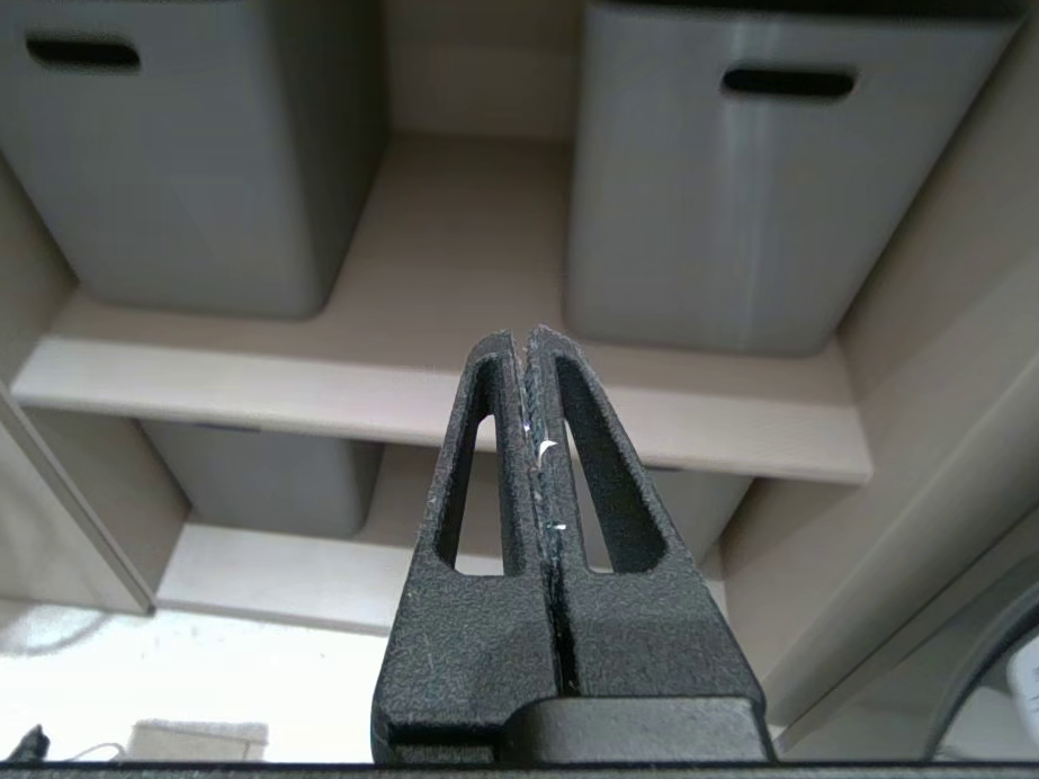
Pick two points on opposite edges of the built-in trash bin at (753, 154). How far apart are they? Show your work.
Physical span ≈ 23.2 cm
Edges: (576, 143), (931, 165)
Span in pixels = √((931 − 576)² + (165 − 143)²) = 356 px
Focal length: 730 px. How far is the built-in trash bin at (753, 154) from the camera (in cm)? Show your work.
Depth = focal length × physical span ÷ span in pixels = 730 × 23.2 ÷ 356 = 47.6 cm
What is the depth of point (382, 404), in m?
0.610
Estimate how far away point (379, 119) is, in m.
0.812
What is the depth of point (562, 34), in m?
0.771
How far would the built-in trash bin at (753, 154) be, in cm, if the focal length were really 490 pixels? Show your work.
Depth = focal length × physical span ÷ span in pixels = 490 × 23.2 ÷ 356 = 31.9 cm
